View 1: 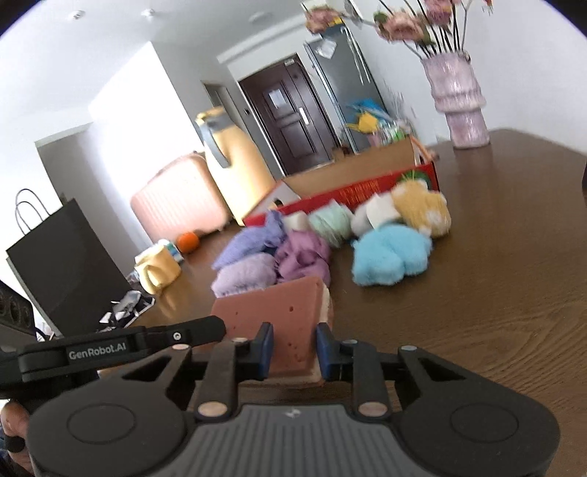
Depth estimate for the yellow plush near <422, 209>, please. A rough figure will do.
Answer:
approx. 0.3 meters
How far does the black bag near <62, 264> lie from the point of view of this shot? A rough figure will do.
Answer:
approx. 0.5 meters
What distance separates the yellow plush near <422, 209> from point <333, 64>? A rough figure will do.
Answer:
approx. 3.0 meters
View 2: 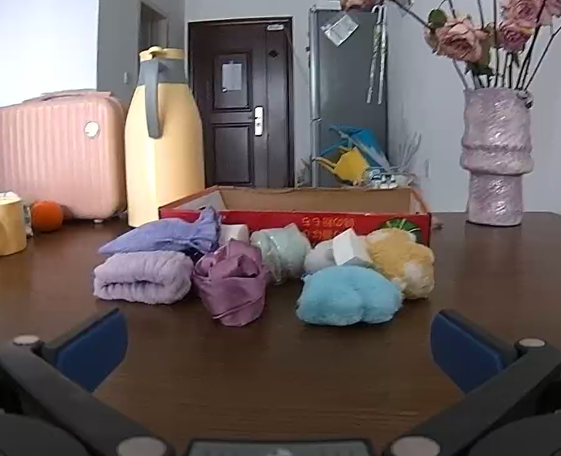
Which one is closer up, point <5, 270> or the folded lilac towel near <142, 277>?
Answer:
the folded lilac towel near <142, 277>
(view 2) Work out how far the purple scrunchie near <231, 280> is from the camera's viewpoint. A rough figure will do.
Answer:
approx. 0.4 meters
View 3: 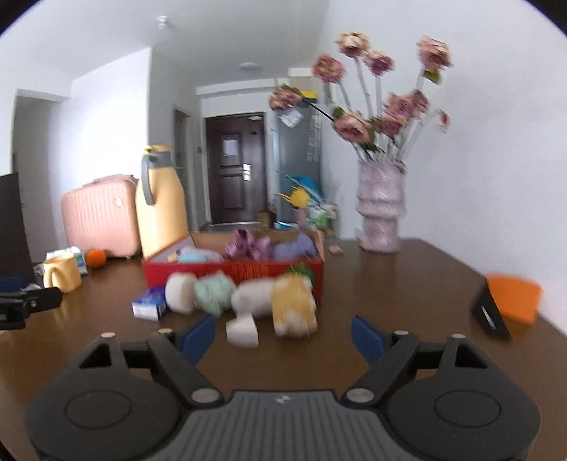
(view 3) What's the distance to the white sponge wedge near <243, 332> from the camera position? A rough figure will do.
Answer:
approx. 0.3 meters
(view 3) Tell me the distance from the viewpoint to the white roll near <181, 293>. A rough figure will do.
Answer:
approx. 0.4 meters
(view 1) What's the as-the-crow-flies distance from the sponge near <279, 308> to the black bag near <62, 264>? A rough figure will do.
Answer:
approx. 0.6 meters
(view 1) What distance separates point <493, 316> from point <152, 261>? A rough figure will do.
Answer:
approx. 0.6 meters
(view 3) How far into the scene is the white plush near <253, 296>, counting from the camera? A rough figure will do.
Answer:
approx. 0.4 meters
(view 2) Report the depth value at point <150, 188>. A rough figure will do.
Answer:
approx. 0.7 meters
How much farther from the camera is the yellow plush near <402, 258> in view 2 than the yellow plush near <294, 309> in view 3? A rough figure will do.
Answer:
0.1 meters
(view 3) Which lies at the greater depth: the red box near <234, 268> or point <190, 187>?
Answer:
point <190, 187>
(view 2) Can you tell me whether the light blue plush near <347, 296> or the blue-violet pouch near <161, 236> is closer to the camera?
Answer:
the light blue plush
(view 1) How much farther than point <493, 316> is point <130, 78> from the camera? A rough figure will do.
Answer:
approx. 2.0 meters
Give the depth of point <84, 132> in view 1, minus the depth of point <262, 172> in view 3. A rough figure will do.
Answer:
-2.1 meters
